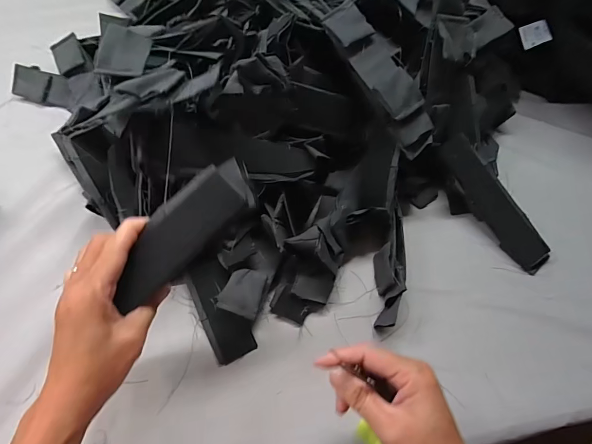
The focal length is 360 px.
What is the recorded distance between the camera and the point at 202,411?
0.366 meters

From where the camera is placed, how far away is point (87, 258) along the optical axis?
0.275 metres

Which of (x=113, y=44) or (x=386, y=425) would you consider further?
(x=113, y=44)

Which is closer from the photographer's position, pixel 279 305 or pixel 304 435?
pixel 304 435

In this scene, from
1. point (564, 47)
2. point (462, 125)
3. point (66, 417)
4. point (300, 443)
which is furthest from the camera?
point (564, 47)

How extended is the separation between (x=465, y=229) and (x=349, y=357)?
0.957ft

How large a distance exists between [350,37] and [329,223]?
21.4 centimetres

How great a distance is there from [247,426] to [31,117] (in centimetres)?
55.2

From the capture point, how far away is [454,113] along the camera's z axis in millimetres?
463

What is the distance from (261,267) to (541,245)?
34.9 centimetres

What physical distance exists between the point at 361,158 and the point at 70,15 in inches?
25.13

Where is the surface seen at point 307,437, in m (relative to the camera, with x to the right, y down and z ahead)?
(0.012, 0.215, 0.355)

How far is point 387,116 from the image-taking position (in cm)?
41.5

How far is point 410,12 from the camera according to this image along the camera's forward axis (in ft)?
1.385

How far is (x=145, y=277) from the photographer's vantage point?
0.286m

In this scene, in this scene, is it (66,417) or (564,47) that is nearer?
(66,417)

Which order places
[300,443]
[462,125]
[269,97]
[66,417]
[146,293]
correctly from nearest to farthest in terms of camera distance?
1. [66,417]
2. [146,293]
3. [300,443]
4. [269,97]
5. [462,125]

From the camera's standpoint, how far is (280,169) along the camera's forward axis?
40.7cm

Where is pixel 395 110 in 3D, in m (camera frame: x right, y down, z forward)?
(0.113, -0.127, 0.403)

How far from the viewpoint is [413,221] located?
0.479 meters

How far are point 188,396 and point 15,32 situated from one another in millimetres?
765

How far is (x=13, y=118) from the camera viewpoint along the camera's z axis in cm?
56.7

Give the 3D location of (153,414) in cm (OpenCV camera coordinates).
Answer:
(-14.2, 19.3, 36.4)
